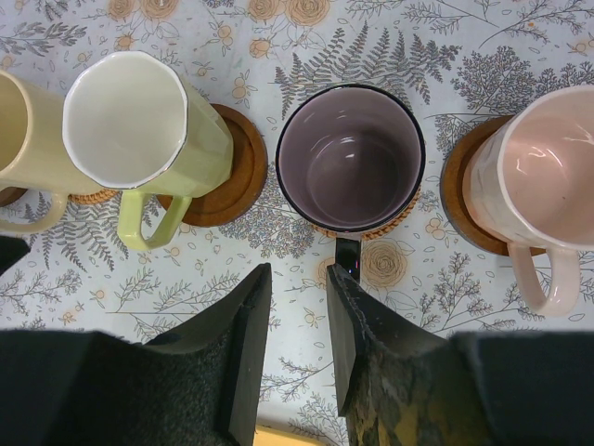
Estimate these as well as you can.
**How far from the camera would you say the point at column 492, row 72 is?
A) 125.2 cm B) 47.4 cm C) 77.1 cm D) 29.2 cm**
D

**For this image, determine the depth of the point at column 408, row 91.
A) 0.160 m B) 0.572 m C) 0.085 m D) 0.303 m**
D

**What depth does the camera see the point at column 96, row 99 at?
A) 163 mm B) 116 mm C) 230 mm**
C

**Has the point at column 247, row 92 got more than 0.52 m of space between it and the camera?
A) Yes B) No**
B

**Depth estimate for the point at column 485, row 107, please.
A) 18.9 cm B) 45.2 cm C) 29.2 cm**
C

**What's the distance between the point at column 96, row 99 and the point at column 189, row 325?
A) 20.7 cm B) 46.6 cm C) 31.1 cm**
A

